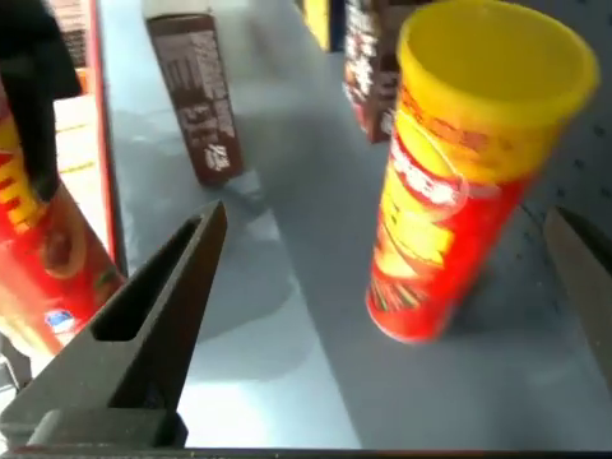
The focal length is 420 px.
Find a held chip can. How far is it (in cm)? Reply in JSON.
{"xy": [17, 218], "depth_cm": 17.9}
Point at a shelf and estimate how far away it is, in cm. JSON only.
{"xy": [297, 267], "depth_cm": 34.1}
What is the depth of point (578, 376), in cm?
30.0
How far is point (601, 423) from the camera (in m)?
0.282
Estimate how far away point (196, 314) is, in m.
0.099
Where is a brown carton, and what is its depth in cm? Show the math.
Location: (195, 94)
Opposite edges: (174, 104), (227, 87)
Size in the image = sqrt((227 - 174)^2 + (104 - 87)^2) = 56 px
True size ≈ 4.1 cm
Distance from the camera = focal length * true size / size in the image = 420 * 4.1 / 56 = 30.7 cm
